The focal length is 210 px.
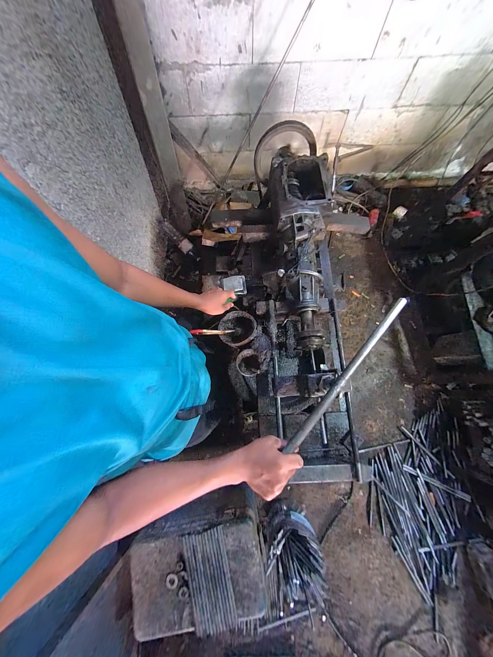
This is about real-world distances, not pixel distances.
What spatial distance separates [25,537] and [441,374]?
1.737 meters

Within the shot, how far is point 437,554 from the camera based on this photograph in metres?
1.081

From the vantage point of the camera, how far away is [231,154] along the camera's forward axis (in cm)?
145.9

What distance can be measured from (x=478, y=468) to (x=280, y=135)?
1.836m

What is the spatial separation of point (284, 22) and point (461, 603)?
9.443ft

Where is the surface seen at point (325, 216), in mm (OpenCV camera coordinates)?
(258, -365, 685)

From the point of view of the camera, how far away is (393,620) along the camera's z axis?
103.6 centimetres

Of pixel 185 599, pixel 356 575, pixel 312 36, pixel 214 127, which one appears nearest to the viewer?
pixel 185 599

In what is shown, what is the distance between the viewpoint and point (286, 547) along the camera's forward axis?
0.919 metres

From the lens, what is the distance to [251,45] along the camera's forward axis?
3.312 feet

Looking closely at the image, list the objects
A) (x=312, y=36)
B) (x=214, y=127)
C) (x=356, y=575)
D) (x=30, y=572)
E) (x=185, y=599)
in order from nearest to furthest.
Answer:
(x=30, y=572) → (x=185, y=599) → (x=312, y=36) → (x=356, y=575) → (x=214, y=127)

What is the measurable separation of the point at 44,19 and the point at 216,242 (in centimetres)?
93.2

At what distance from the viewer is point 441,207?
137.8 cm

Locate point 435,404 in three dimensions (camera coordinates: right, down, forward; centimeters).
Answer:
(113.0, 45.7, 125.4)

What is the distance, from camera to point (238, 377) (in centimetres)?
105.9

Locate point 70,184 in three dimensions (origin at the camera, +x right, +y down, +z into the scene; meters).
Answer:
(-0.604, -0.497, 0.720)

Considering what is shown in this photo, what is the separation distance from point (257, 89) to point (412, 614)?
2.843 metres

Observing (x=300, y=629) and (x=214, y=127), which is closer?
(x=300, y=629)

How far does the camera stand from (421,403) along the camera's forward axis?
1.272m

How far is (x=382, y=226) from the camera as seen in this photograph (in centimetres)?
154.7

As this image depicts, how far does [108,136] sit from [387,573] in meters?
2.508

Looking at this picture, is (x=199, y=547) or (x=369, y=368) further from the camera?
(x=369, y=368)

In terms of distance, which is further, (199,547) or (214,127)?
(214,127)
